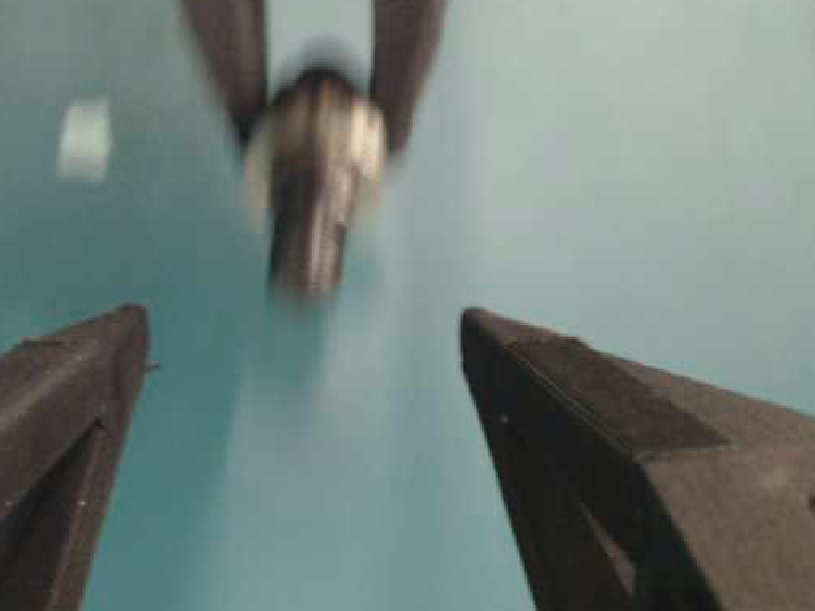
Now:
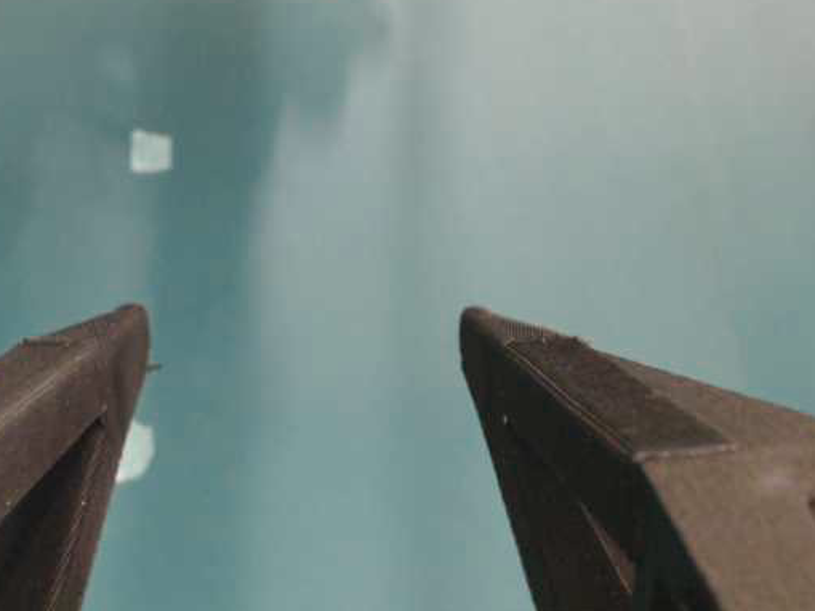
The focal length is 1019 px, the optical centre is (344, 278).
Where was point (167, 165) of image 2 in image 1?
hidden
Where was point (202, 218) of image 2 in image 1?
[114, 568]
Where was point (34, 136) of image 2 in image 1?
out of view
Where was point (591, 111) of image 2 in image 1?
hidden
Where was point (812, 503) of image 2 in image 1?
on the gripper
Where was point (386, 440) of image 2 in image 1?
out of view
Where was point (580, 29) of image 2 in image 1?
[626, 268]
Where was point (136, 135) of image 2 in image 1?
hidden
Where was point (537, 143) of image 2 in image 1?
hidden
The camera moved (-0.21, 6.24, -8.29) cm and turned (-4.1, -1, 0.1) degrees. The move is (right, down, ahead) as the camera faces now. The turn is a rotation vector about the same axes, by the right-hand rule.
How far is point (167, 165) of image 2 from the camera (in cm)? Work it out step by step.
In image 1: hidden, so can't triangulate
Depth ≈ 30.1 cm
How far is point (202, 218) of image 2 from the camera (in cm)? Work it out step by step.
In image 1: (114, 568)
Lens distortion: small
Corrected for the turn = (114, 568) rotated by (4.1, 1, -0.1) degrees = (137, 490)
Parallax in y = 490 - 218 = 272 px
Pixels from centre = 490 - 278 = 212 px
Depth = (focal length * move down - pixels from centre * move ahead) / parallax = (1019 * 6.24 - 212 * (-8.29)) / 272 = (6358.56 - (-1757.48)) / 272 = 8116.04 / 272 = 29.8 cm
